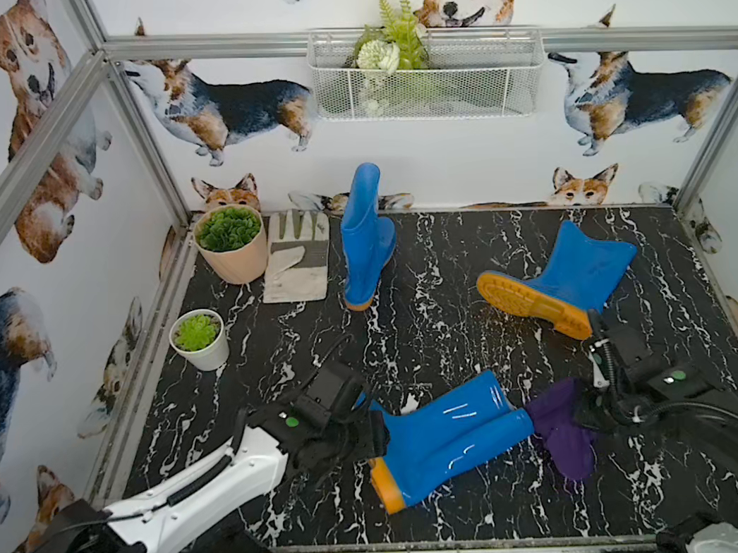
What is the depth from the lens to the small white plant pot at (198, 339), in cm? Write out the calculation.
Actual size ~ 10.3 cm
Opposite edges: (167, 339), (228, 339)
Size in the image = 228 - 167 = 61 px
Focal length ~ 530 px
Depth = focal length * actual size / size in the image = 530 * 10.3 / 61 = 89.5 cm
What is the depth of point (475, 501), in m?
0.833
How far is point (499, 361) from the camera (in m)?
0.992
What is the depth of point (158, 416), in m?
0.930
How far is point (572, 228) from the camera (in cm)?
119.1
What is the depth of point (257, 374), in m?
0.978
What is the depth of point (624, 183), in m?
1.251
